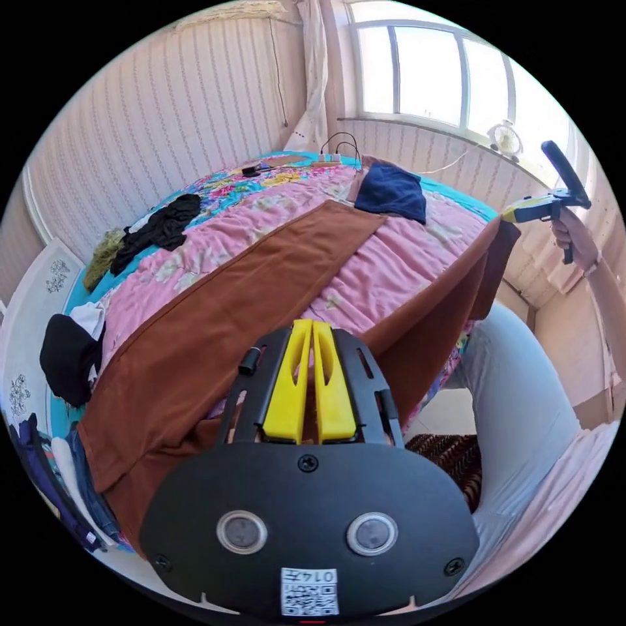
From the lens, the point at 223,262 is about 459 mm away.
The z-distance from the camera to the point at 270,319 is 335 mm.
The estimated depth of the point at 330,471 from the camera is 43 mm.
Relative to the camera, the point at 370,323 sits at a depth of 316 mm.
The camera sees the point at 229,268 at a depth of 435 mm.
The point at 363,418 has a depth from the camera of 64 mm.
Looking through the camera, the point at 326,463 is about 45 mm away.
